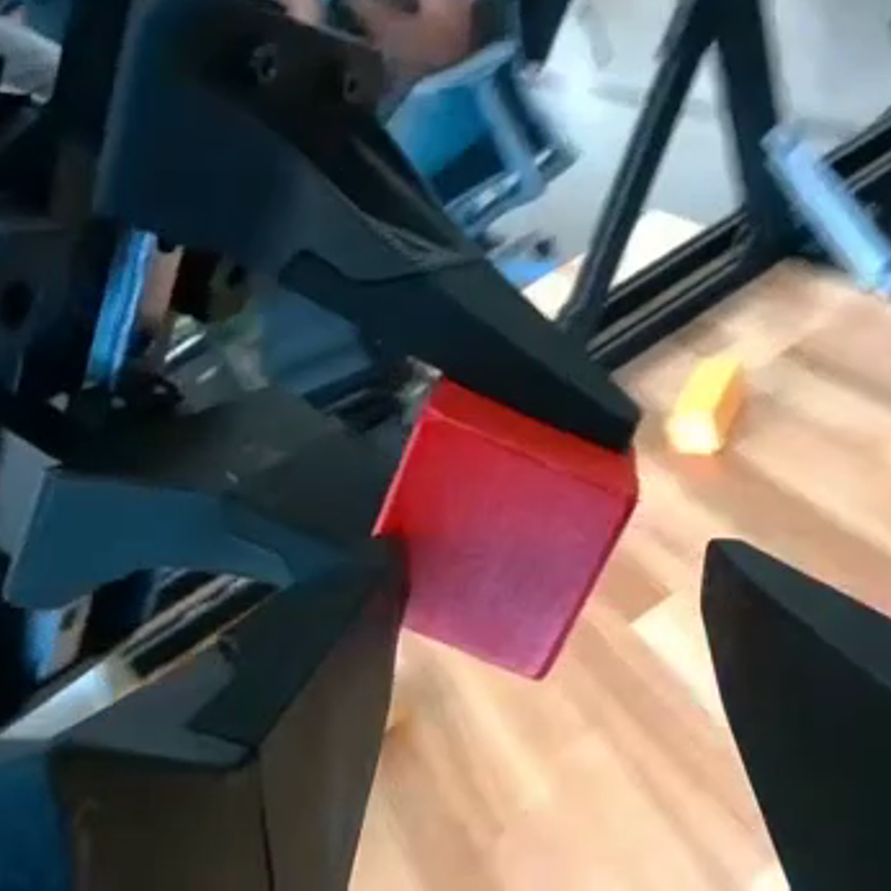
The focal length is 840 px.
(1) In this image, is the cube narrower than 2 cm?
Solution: No
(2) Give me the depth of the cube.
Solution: Depth: 11.5 cm.
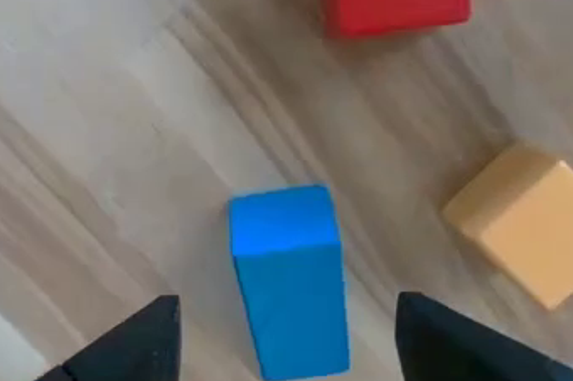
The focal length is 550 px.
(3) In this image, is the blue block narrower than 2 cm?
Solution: No
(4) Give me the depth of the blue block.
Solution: Depth: 15.5 cm.
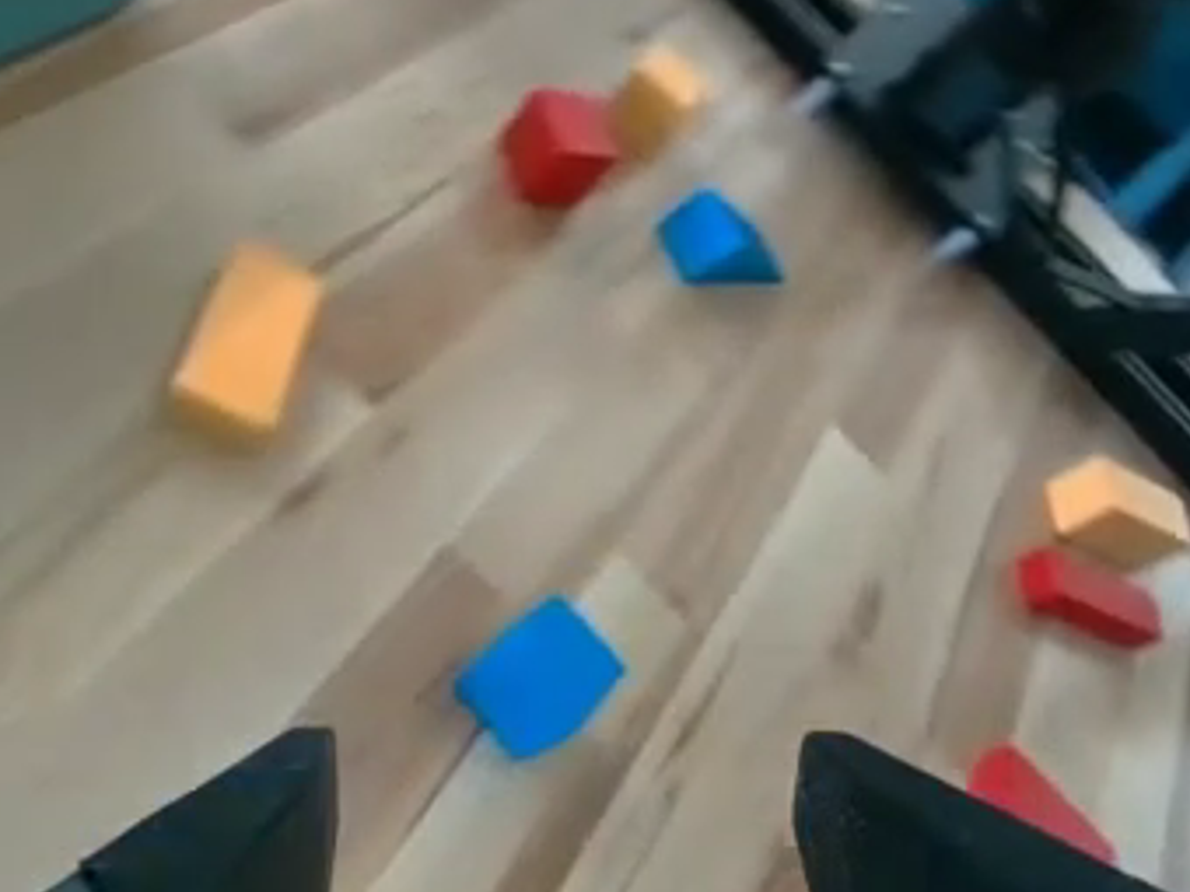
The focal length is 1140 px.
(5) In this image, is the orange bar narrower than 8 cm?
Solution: Yes
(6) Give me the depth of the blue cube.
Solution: Depth: 31.4 cm.
